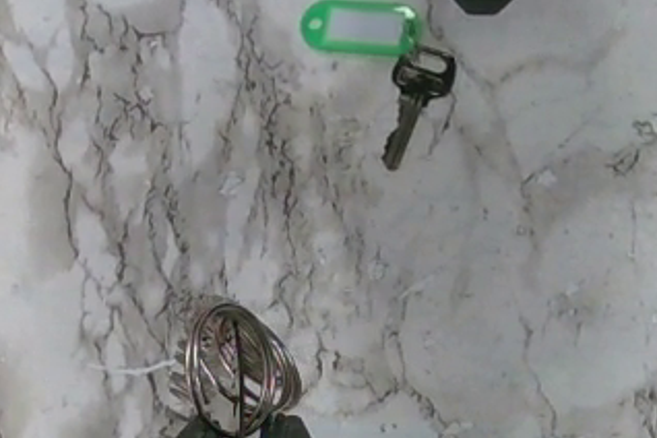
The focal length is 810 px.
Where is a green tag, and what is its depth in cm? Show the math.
Position in the image: (339, 23)
Edges: (302, 22), (419, 32)
Size in the image = sqrt((419 - 302)^2 + (32 - 22)^2) = 117 px
Real size: about 4.8 cm
Distance = focal length * real size / size in the image = 810 * 4.8 / 117 = 33.2 cm
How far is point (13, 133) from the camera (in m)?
0.35
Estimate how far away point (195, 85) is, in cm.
33.6
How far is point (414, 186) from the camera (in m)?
0.32
